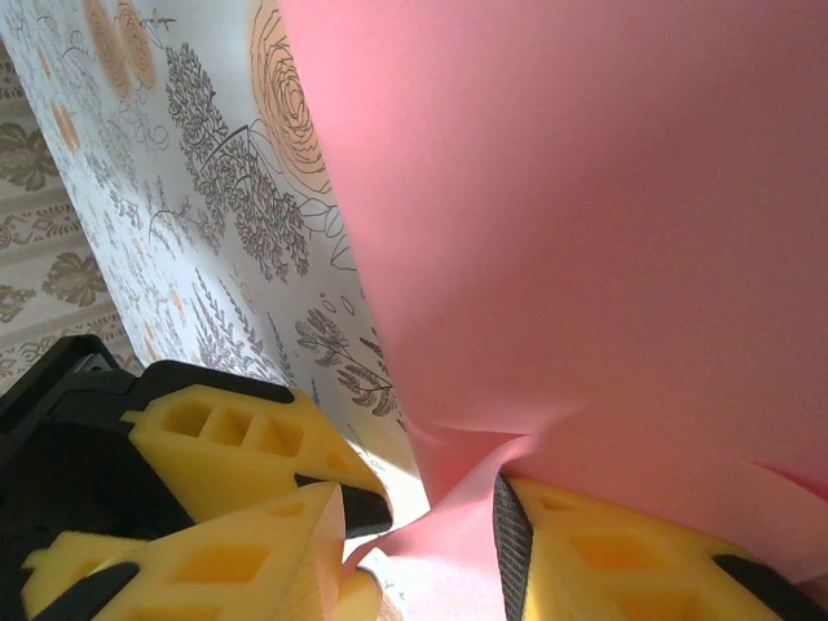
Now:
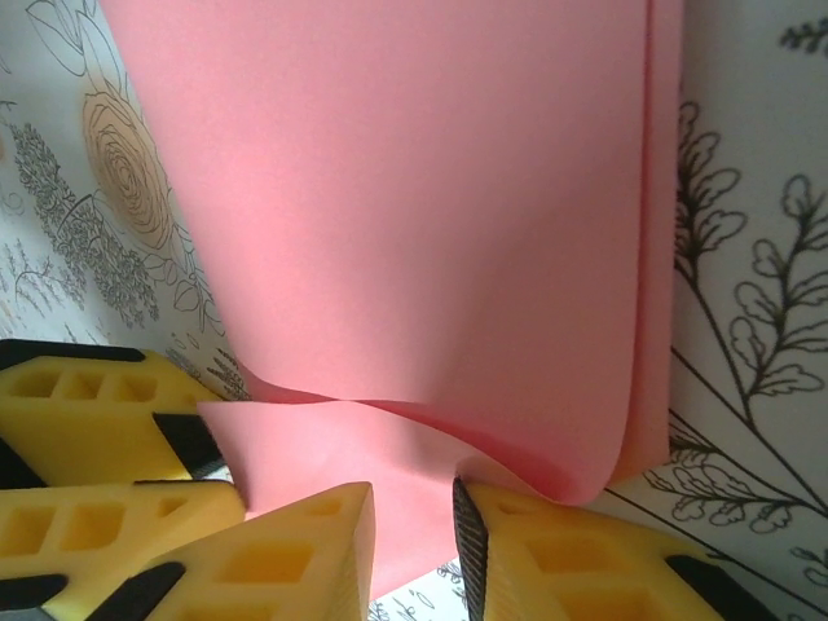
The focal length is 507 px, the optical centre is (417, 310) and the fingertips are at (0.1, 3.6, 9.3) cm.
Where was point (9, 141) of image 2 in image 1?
[162, 66]
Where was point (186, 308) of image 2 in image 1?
[346, 267]
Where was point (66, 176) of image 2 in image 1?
[221, 105]
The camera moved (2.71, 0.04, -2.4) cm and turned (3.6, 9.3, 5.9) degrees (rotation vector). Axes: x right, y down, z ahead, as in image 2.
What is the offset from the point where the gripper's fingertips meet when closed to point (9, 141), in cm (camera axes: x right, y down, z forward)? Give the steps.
Match in image 1: (162, 66)
Lens distortion: small
Corrected for the turn = (162, 66) rotated by (-3.6, -9.3, -5.9) degrees = (33, 114)
Parallax in y = 114 - 141 = -27 px
Pixels from centre = 114 - 310 = -196 px
Depth = (focal length * move down - pixels from centre * move ahead) / parallax = (507 * 0.04 - (-196) * (-2.4)) / (-27) = (20.28 - 470.4) / (-27) = -450.12 / (-27) = 16.7 cm
Right of the camera ~ -13.6 cm
Down from the camera ~ -5.6 cm
From the fingertips = (right, down, depth) - fingertips = (-13.6, -5.6, 16.7) - (0.1, 3.6, 9.3) = (-13.7, -9.2, 7.4) cm
Between the fingers? no
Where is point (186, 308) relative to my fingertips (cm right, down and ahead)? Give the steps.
Match in image 1: (346, 267)
Lens distortion: small
Corrected for the turn = (346, 267) rotated by (-3.6, -9.3, -5.9) degrees = (257, 310)
Parallax in x = 257 - 186 = 71 px
Pixels from centre = 257 - 417 = -160 px
Depth = (focal length * move right - pixels from centre * move ahead) / parallax = (507 * 2.71 - (-160) * (-2.4)) / 71 = (1373.97 - 384) / 71 = 989.97 / 71 = 13.9 cm
Right of the camera = (x - centre x) * depth / focal length = (186 - 417) * 13.9 / 507 = -6.3 cm
Down from the camera = (y - centre y) * depth / focal length = (308 - 310) * 13.9 / 507 = -0.1 cm
From the fingertips = (right, down, depth) - fingertips = (-6.3, -0.1, 13.9) - (0.1, 3.6, 9.3) = (-6.4, -3.7, 4.6) cm
Between the fingers? no
